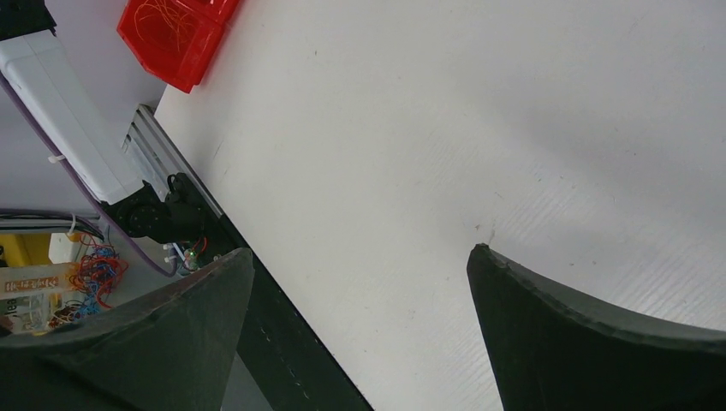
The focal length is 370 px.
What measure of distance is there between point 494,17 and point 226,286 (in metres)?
0.359

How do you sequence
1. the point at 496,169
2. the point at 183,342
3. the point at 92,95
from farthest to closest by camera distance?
1. the point at 92,95
2. the point at 496,169
3. the point at 183,342

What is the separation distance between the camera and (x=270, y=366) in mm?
501

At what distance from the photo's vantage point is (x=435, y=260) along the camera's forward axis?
14.90 inches

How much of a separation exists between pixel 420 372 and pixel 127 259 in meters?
0.636

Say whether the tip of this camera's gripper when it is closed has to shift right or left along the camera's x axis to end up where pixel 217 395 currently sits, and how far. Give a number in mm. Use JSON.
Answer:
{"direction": "left", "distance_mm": 43}

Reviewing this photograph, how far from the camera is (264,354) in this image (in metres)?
0.507

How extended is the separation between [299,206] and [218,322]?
0.375m

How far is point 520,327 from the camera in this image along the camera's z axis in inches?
3.96

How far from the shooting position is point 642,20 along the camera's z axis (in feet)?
0.956

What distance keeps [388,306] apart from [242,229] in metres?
0.257

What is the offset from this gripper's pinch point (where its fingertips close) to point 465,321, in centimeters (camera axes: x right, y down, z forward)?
(10.0, 9.2, 21.0)

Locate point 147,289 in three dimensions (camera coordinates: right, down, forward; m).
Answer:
(-0.402, 0.151, 0.684)

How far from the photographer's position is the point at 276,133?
1.676ft

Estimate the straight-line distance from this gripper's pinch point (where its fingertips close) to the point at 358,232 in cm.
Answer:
28.2

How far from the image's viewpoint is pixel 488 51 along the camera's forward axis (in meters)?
0.357

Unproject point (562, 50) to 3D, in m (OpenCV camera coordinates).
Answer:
(0.174, -0.138, 0.321)

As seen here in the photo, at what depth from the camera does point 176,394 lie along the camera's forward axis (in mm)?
88

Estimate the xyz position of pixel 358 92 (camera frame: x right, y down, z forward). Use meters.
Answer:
(-0.006, -0.139, 0.439)

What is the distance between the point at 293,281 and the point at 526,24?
387mm

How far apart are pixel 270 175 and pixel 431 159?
0.239 metres

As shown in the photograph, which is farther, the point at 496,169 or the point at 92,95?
the point at 92,95

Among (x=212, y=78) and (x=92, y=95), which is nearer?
(x=212, y=78)

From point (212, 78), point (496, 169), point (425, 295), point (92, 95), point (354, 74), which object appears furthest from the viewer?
point (92, 95)

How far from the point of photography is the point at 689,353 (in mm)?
49

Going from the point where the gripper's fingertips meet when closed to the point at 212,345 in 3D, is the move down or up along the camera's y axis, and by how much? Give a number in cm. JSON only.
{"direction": "down", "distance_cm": 2.2}

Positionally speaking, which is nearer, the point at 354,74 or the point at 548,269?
the point at 548,269
